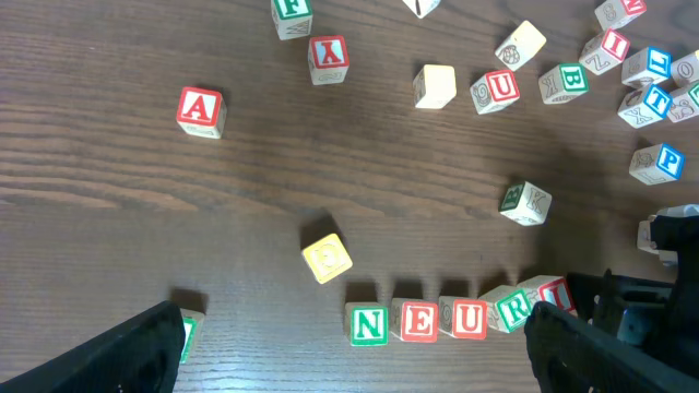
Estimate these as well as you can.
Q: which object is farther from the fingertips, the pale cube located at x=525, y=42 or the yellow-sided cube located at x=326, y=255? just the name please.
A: pale cube
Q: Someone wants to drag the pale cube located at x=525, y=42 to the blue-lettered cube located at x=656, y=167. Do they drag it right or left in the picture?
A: right
